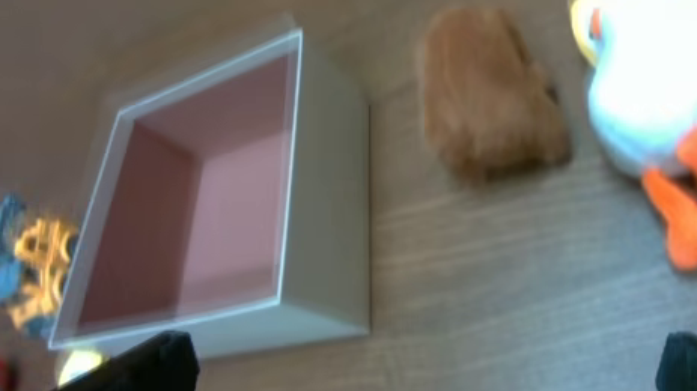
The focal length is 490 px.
What lateral and vertical jog brings the TCP onto the line toward the duck?
(A) 11.6 centimeters to the left, 1.1 centimeters up
(B) 11.6 centimeters to the right, 1.1 centimeters up
=> (B)
From the tips of the fingers, how far forward along the approach axis is the duck?
(A) 15.1 centimeters
(B) 8.2 centimeters
=> (A)
Left or right of the claw is the brown plush?
(A) right
(B) left
=> (A)
If the end effector travels 50 centimeters straight along where it's pointed, does it stop short of the brown plush?
(A) Yes
(B) No
=> (B)
